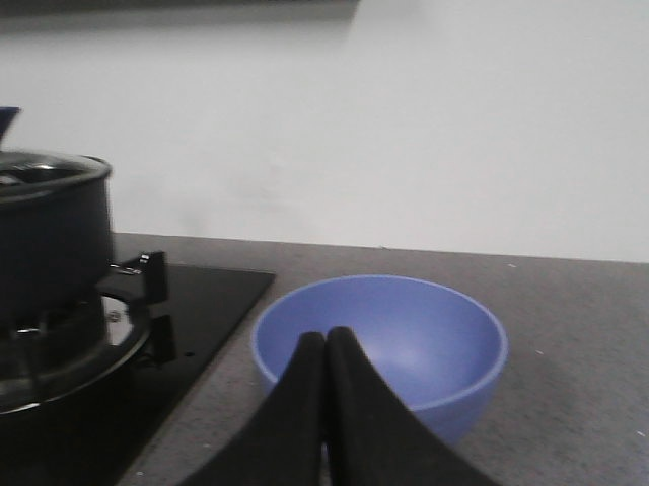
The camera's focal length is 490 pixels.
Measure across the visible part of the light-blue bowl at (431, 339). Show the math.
Physical span ≈ 14.7 cm
Edges: (264, 312), (496, 379)
Apparent span = √((496 − 264)² + (379 − 312)²) = 241 px
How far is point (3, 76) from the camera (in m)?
0.625
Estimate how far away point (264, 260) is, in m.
0.589
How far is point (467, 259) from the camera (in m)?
0.580
